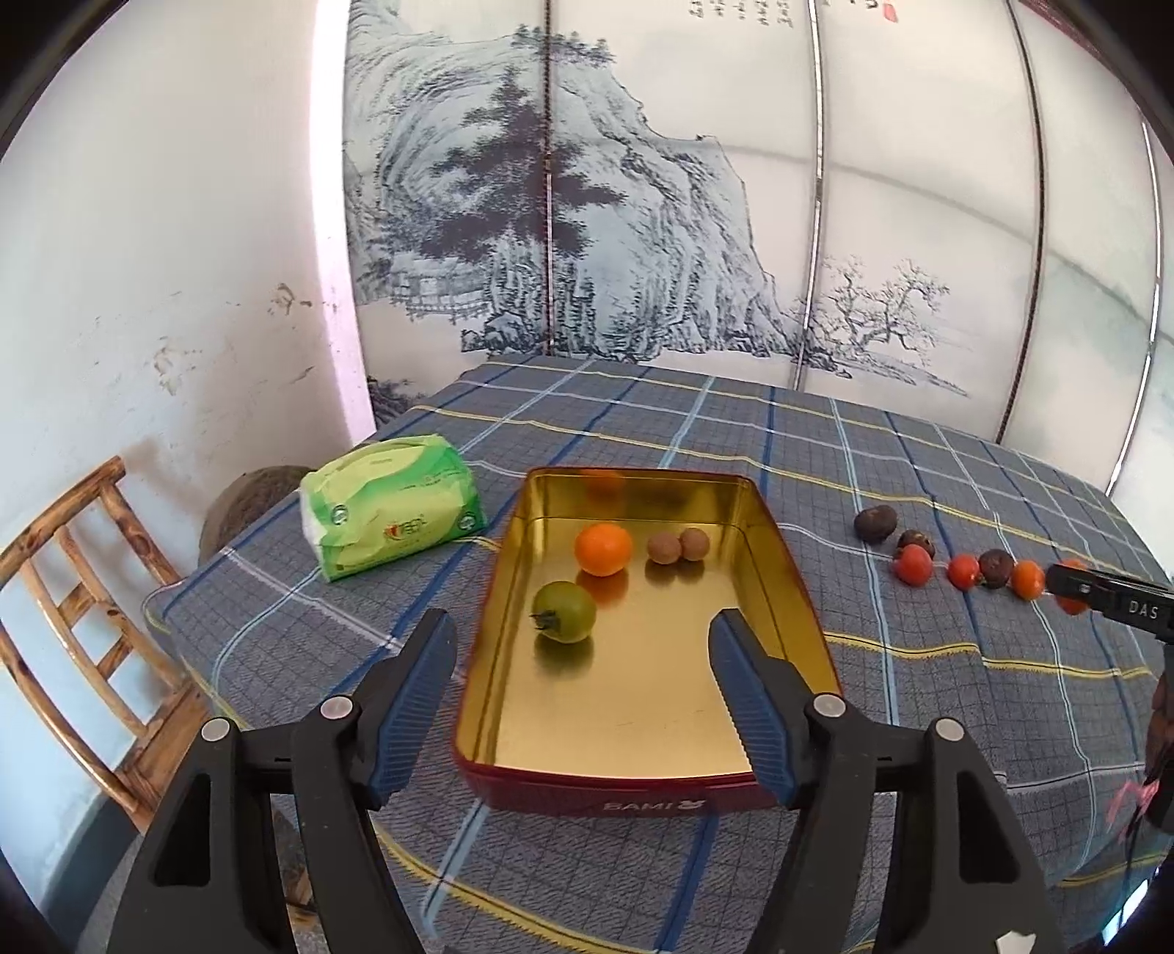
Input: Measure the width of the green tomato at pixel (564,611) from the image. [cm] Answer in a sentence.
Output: The width of the green tomato at pixel (564,611) is 3.8 cm.
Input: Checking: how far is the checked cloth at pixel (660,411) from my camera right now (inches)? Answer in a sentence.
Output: The checked cloth at pixel (660,411) appears at a camera distance of 22.6 in.
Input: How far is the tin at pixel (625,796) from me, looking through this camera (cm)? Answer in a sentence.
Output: The camera is separated from the tin at pixel (625,796) by 15.4 cm.
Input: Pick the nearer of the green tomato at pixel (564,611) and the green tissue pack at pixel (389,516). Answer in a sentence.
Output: Looking at the green tomato at pixel (564,611) and the green tissue pack at pixel (389,516), the camera sits closer to the green tomato.
